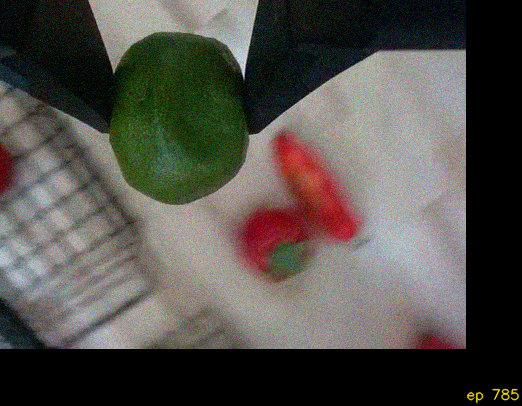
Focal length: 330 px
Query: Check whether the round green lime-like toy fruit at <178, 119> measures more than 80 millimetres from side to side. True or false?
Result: false
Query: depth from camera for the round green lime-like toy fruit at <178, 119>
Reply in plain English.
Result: Looks like 84 millimetres.
